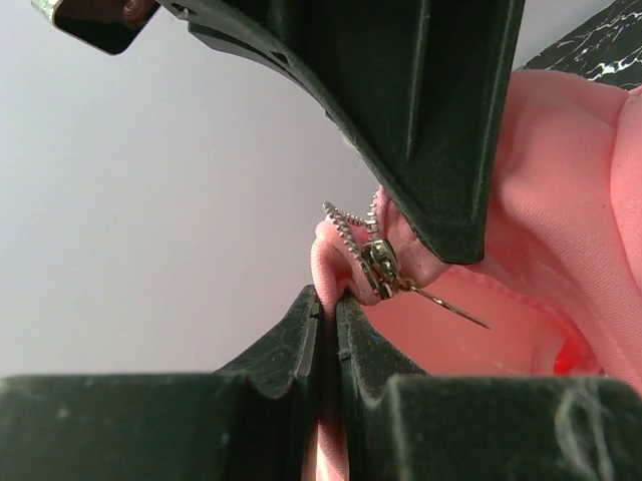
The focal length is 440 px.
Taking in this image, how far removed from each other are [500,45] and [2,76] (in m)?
0.758

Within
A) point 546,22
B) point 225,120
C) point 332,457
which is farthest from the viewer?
point 225,120

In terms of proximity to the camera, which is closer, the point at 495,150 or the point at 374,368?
the point at 374,368

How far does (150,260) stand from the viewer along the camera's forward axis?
26.80 inches

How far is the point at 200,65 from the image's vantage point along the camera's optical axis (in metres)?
0.767

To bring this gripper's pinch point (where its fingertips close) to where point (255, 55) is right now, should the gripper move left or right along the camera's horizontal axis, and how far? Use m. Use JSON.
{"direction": "left", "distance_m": 0.026}

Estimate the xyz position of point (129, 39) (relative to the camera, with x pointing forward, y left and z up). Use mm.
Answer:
(178, 77, 81)

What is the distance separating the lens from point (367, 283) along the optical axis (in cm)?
13.3

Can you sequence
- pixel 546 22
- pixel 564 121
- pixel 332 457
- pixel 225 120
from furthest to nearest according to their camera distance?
pixel 225 120 > pixel 546 22 > pixel 564 121 > pixel 332 457

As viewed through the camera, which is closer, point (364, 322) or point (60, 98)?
point (364, 322)

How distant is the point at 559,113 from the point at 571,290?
5.4cm

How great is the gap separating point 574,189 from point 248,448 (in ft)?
0.384

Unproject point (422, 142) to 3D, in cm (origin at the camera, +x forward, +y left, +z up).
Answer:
(12.5, -3.0, 2.8)

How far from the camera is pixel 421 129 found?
124 millimetres

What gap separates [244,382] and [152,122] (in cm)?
75.9

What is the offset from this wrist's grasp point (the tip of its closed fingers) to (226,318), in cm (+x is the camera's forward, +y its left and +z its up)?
(55.5, 15.5, -10.6)

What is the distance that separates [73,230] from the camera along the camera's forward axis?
64.7 cm

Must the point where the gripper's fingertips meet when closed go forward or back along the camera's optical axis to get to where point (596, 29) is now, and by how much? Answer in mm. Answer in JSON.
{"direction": "forward", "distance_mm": 395}

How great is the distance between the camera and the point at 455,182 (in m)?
0.126

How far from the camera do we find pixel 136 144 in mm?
703

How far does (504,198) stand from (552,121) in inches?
1.07

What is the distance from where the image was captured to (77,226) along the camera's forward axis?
2.135 ft

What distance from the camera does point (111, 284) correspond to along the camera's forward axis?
65.3 centimetres

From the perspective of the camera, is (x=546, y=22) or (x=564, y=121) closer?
(x=564, y=121)

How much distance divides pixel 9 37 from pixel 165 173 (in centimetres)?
28.9

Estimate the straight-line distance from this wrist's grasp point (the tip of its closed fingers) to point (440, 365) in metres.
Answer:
0.084

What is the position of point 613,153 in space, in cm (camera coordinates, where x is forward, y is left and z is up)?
(12.3, -8.6, 2.5)
